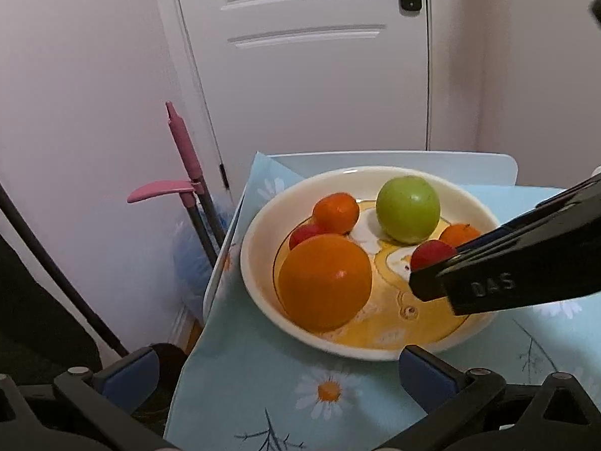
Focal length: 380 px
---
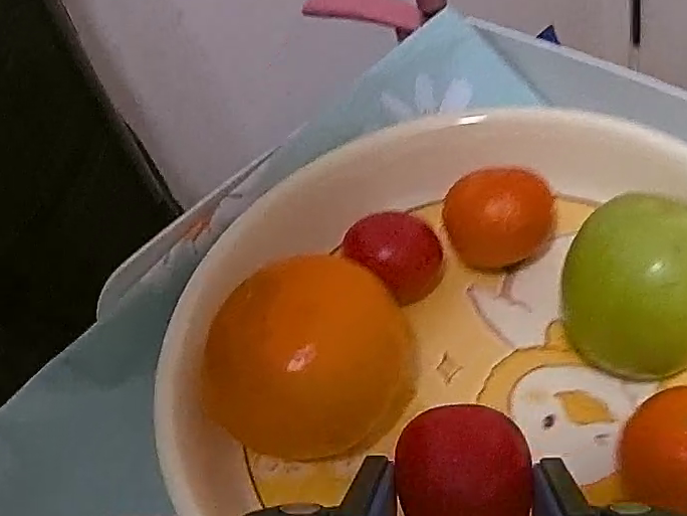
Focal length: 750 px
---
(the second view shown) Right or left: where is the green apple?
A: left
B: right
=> B: right
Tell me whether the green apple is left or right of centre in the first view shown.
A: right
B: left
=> A: right
